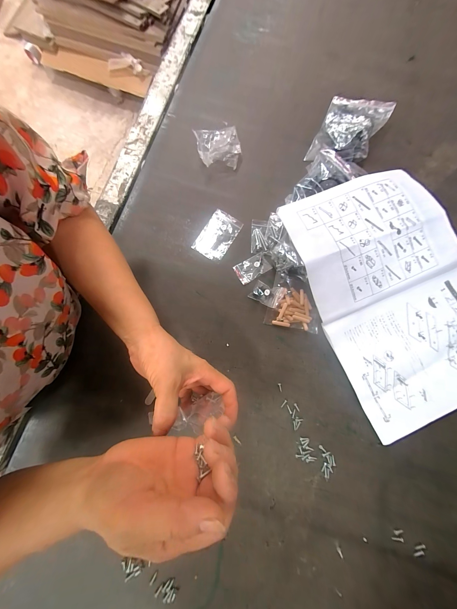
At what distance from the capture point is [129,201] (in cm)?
42.3

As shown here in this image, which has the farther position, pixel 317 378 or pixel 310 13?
pixel 310 13

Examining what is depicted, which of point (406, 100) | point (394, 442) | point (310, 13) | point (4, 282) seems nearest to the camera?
point (4, 282)

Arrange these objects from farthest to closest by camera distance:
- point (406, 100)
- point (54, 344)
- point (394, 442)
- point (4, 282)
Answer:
point (406, 100) → point (394, 442) → point (54, 344) → point (4, 282)

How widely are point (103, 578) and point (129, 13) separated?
239.2 cm

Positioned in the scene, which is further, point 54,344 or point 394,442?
point 394,442

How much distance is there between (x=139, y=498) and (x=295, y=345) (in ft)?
0.947

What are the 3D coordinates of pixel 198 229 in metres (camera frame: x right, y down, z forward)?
(-0.055, -0.140, 0.412)

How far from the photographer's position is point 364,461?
33.3cm

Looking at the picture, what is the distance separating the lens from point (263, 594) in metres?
0.298

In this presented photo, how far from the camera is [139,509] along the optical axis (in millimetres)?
132

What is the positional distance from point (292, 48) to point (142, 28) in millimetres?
1523

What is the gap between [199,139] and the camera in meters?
0.440

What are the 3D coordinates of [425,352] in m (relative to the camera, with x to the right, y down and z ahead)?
(0.330, 0.080, 0.362)

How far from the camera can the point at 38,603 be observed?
309 mm

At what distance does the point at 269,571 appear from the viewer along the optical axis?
11.90 inches

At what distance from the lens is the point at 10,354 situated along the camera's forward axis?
195 millimetres

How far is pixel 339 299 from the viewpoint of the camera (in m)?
0.356

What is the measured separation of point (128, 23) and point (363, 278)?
2.085 metres

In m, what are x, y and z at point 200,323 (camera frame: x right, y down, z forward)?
(-0.048, 0.033, 0.376)

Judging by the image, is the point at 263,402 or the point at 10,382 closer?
the point at 10,382

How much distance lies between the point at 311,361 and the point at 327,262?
0.164m

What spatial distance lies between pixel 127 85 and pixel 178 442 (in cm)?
217.1
